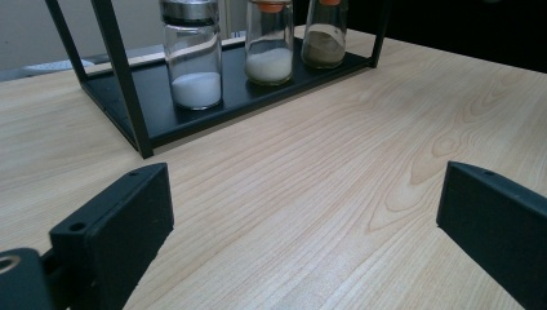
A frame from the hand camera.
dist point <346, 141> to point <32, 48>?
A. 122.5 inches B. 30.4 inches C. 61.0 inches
C
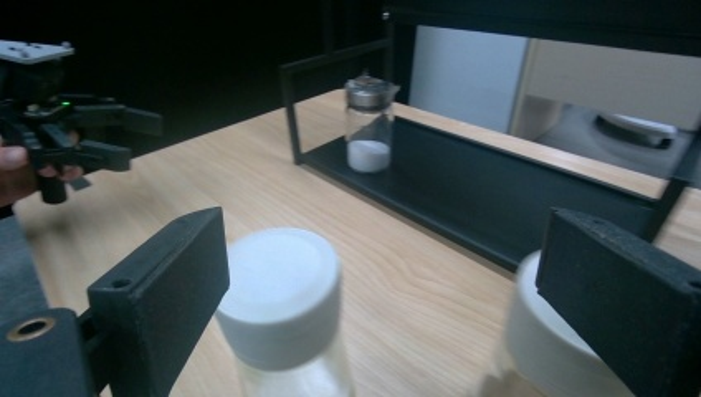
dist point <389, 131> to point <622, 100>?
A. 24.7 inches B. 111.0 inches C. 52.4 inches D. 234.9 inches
C
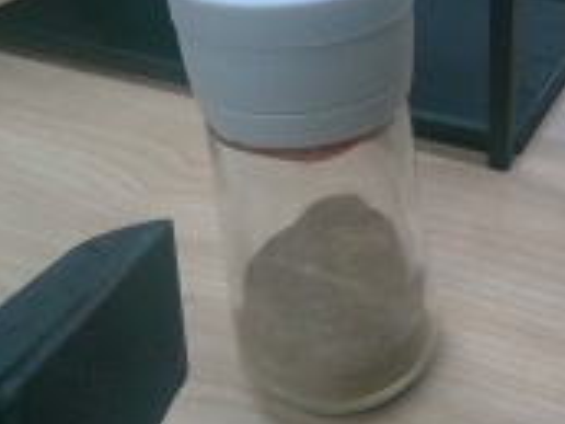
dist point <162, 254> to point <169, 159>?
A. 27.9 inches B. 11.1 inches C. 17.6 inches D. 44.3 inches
B
